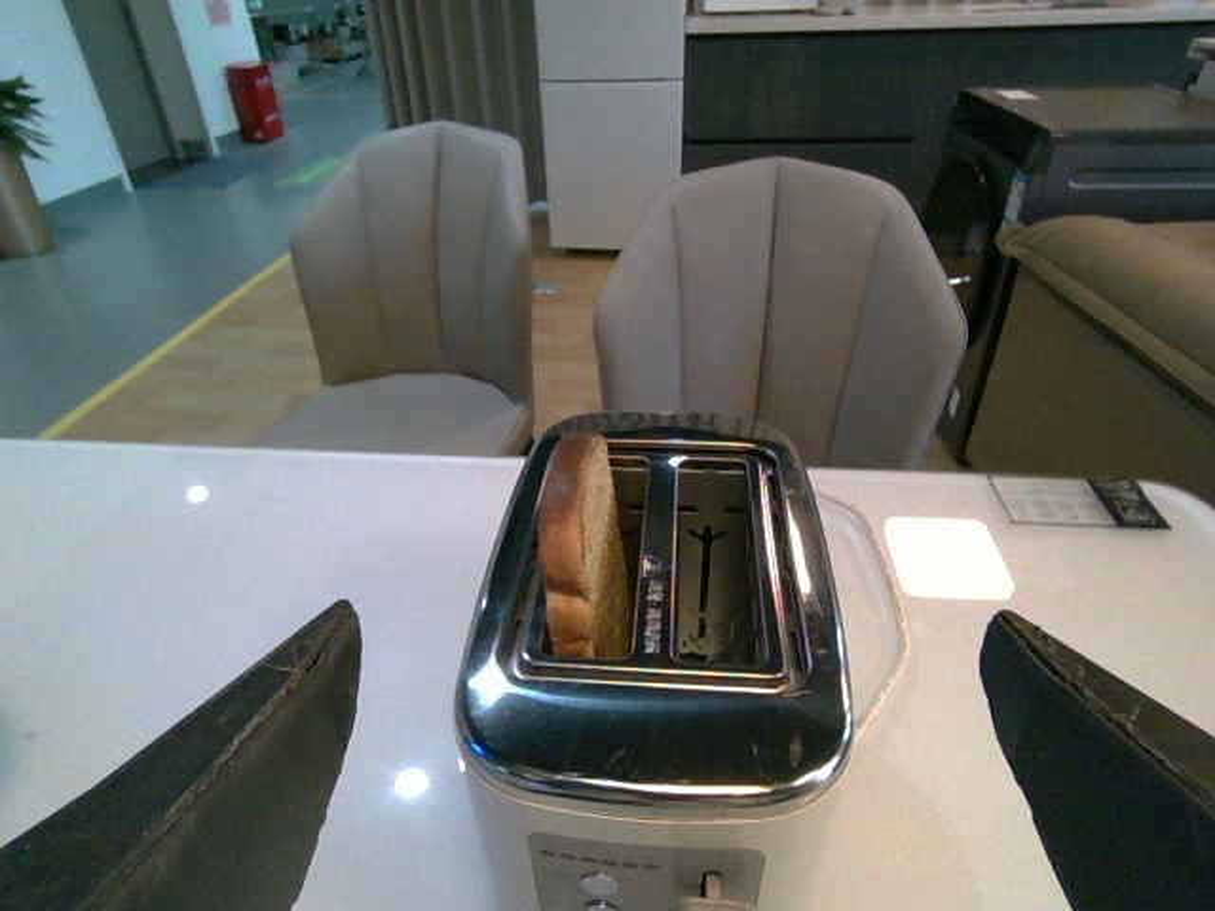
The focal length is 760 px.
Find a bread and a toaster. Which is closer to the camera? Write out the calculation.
Bread: pixel (579, 549), depth ~ 30.6 cm
Toaster: pixel (655, 779), depth ~ 25.5 cm
Depths: 25.5 < 30.6
Answer: toaster
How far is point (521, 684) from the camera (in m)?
0.286
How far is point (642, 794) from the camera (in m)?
0.254
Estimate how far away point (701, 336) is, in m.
1.087
